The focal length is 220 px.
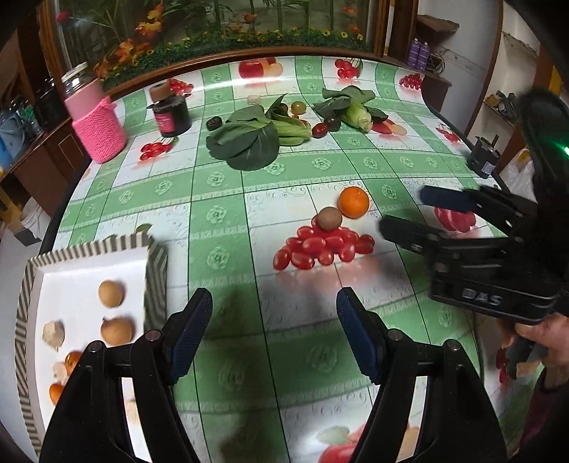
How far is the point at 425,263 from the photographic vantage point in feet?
0.58

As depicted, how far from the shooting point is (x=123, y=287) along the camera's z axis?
0.544 ft

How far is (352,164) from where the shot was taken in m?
0.25

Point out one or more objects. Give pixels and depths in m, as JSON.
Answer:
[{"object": "striped-rim white tray", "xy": [89, 270], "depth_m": 0.173}, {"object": "green-checked fruit-print tablecloth", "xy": [221, 199], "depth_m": 0.223}]

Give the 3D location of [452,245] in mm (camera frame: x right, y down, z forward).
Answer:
(95, 6, 88)

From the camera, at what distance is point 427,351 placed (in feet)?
0.20

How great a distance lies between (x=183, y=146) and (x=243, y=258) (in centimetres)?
20.7

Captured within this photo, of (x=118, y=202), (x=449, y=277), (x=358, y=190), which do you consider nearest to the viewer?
(x=449, y=277)

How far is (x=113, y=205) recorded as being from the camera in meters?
0.23

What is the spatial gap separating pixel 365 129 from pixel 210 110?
0.27 meters

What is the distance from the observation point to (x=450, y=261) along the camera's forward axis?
0.08 meters

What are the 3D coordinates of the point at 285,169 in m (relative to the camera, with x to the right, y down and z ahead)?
(0.013, -0.074, 0.246)

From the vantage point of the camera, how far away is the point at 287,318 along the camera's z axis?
15.8 centimetres

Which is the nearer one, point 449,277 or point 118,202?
point 449,277

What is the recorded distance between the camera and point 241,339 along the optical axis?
0.489 ft

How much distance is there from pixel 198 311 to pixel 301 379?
96 mm

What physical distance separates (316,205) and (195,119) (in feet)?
0.92

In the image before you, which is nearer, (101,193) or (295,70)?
(101,193)
